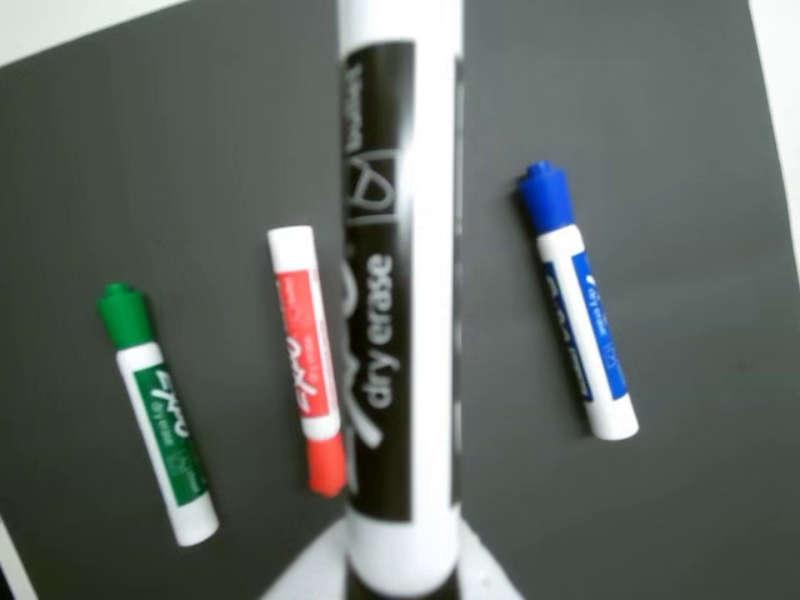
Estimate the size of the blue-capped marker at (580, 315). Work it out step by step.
True size ≈ 12.1 cm
Edge pixels: (536, 164), (617, 440)
Size in pixels = √((617 - 536)² + (440 - 164)²) = 288 px
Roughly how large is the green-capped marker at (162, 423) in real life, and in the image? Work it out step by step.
True size ≈ 12.5 cm
Edge pixels: (116, 283), (202, 542)
Size in pixels = √((202 - 116)² + (542 - 283)²) = 273 px
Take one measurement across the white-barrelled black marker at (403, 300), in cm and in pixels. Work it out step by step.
True size ≈ 1.6 cm
Edge pixels: (344, 300), (453, 300)
Size in pixels = 453 - 344 = 109 px
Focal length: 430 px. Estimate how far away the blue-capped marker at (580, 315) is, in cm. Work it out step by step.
Depth = focal length × true size / size in pixels = 430 × 12.1 / 288 = 18.1 cm
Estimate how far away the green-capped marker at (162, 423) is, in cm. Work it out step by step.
Depth = focal length × true size / size in pixels = 430 × 12.5 / 273 = 19.7 cm
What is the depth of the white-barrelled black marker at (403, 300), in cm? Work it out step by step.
Depth = focal length × true size / size in pixels = 430 × 1.6 / 109 = 6.3 cm
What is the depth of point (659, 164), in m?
0.188
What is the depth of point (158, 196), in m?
0.197
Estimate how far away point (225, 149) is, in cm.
19.4
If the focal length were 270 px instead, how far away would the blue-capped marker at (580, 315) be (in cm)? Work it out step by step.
Depth = focal length × true size / size in pixels = 270 × 12.1 / 288 = 11.3 cm
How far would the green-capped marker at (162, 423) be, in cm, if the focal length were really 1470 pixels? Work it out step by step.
Depth = focal length × true size / size in pixels = 1470 × 12.5 / 273 = 67.3 cm
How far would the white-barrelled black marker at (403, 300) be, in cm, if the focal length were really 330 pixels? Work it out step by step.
Depth = focal length × true size / size in pixels = 330 × 1.6 / 109 = 4.8 cm
